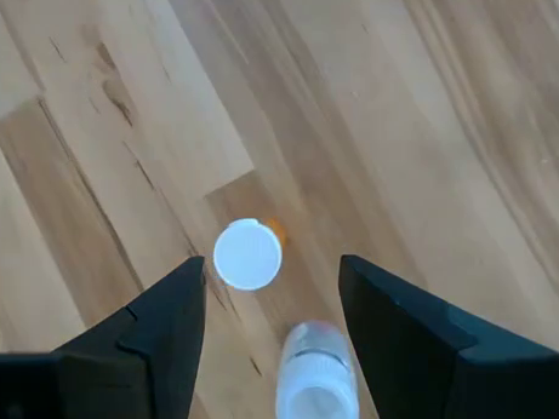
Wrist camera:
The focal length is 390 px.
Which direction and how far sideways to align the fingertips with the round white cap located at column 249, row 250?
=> Left by 0.8 centimetres
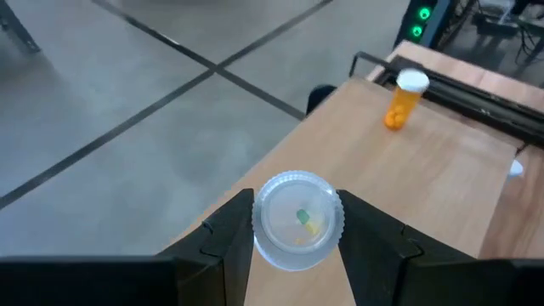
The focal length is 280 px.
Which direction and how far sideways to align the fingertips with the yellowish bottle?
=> Right by 11.9 centimetres
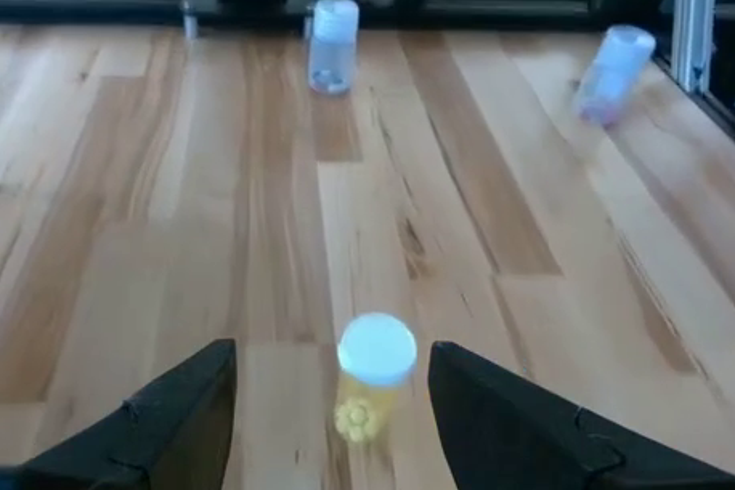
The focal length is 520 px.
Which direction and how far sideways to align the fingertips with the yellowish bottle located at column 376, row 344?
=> Right by 1.8 centimetres
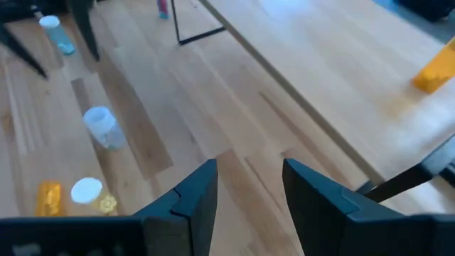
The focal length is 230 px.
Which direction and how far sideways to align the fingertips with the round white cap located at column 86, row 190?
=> Left by 15.9 centimetres
